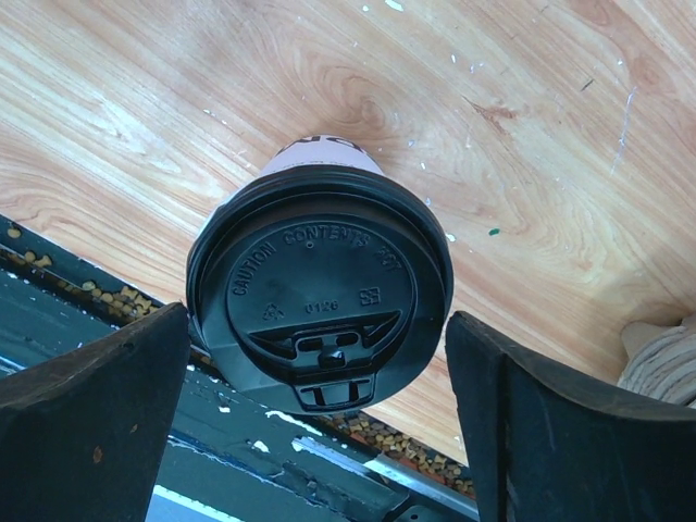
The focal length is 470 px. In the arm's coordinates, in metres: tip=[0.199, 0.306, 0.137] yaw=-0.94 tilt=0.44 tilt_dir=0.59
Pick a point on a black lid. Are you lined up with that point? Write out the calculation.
Black lid: pixel (318, 277)
Going straight down, the gripper lands at: (316, 314)
Offset right in the picture: about 0.001 m
Offset up in the picture: about 0.014 m
Picture right, in the arm's axes = (cos(yaw), sin(yaw)) = (cos(-0.94), sin(-0.94)) = (0.590, -0.808)
Picture up, in the arm's axes = (-sin(yaw), cos(yaw)) = (0.808, 0.590)
Move = offset right * picture right + offset up * picture up = 0.001 * (0.590, -0.808) + 0.014 * (0.808, 0.590) = (0.012, 0.007) m
New position = tip + move = (0.199, 0.306) + (0.012, 0.007) = (0.211, 0.313) m
Distance to move = sqrt(0.012^2 + 0.007^2) = 0.014 m
Lined up (within 0.02 m)? 0.014 < 0.02, so yes
